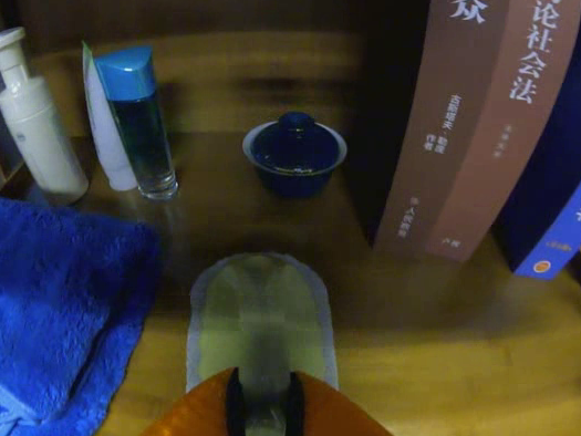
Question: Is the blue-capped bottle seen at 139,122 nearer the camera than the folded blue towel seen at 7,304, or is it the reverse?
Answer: The folded blue towel is nearer.

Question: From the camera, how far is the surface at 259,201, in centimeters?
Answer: 28.9 cm or so.

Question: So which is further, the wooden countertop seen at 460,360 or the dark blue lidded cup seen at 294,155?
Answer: It would be the dark blue lidded cup.

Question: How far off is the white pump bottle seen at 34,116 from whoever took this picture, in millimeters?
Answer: The white pump bottle seen at 34,116 sits about 213 mm away.

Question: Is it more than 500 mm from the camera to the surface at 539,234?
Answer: no

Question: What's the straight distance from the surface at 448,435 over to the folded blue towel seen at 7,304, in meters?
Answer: They're about 0.250 m apart.

